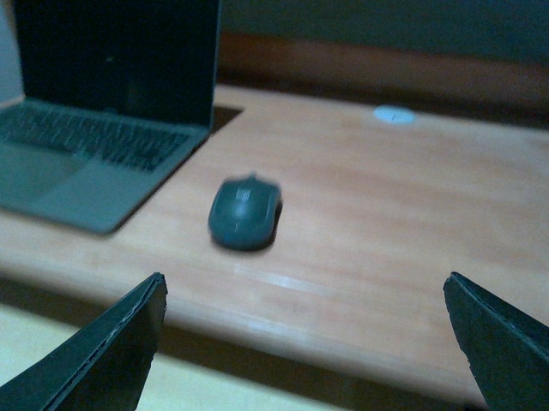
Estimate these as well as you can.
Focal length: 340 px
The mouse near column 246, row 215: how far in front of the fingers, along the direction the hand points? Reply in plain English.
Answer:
Along the gripper's pointing direction, the mouse near column 246, row 215 lies ahead of the fingertips by 0.174 metres.
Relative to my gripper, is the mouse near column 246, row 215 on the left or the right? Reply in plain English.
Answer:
From the hand's current position, the mouse near column 246, row 215 is to the left.
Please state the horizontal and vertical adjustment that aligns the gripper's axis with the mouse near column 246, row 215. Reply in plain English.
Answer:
Aligning the claw with the mouse near column 246, row 215 in the gripper frame takes 0.033 metres to the left and 0.080 metres down.
